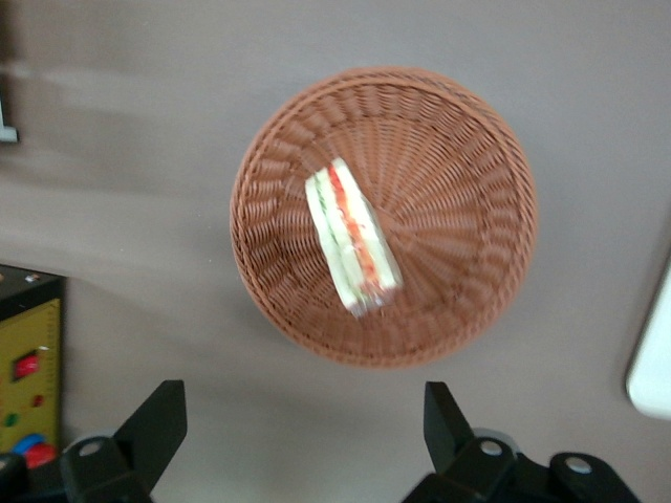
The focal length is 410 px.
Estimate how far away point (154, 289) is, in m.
0.47
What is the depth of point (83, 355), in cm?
49.8
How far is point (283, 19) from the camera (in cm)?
40.5
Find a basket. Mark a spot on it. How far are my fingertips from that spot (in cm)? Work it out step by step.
Where the fingertips would meet: at (308, 387), depth ≈ 16.3 cm
Basket: at (438, 167), depth ≈ 41.6 cm
Forward = object depth - fingertip depth = 41.6 - 16.3 = 25.3 cm
Right of the fingertips ≈ 11.5 cm
Down from the fingertips ≈ -14.4 cm
Distance = √(forward² + right² + down²) = √(25.3² + 11.5² + (-14.4)²) = 31.3 cm
